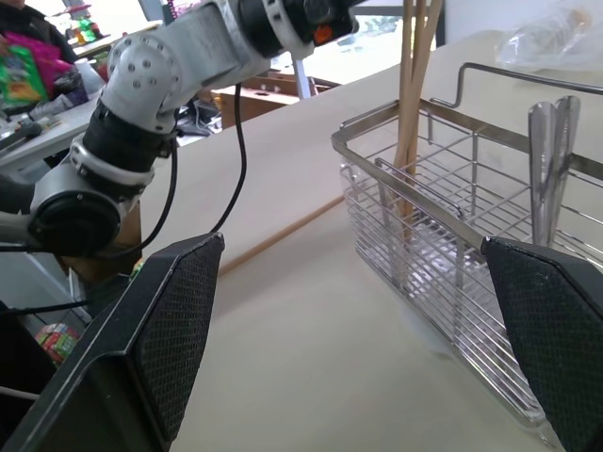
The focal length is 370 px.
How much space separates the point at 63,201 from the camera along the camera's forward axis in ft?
0.910

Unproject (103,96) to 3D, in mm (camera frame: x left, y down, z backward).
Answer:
(146, -98, -279)

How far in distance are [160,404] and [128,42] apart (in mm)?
280

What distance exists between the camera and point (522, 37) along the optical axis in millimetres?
576

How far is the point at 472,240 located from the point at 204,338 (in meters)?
0.137

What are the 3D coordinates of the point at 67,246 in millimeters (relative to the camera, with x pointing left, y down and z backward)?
(184, 16, -295)

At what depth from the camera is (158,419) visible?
0.205 ft

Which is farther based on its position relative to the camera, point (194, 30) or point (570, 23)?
point (570, 23)

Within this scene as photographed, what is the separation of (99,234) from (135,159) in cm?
6.8

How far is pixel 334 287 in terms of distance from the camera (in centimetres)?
34.8

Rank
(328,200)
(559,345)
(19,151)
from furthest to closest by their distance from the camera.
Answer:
(19,151)
(328,200)
(559,345)

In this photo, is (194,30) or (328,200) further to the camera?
(328,200)

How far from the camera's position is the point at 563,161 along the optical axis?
0.194 meters

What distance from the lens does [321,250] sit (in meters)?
0.392

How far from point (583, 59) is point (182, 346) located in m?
0.664

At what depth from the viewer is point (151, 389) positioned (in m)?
0.060

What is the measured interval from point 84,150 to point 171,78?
91mm

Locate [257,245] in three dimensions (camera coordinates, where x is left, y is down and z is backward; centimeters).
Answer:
(4.4, 2.2, -41.9)

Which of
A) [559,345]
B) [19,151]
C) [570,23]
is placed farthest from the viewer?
[19,151]

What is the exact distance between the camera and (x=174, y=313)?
2.72 inches

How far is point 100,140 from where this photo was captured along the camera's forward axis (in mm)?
285

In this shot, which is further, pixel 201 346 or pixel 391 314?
pixel 391 314

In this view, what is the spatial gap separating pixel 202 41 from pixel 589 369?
285 mm
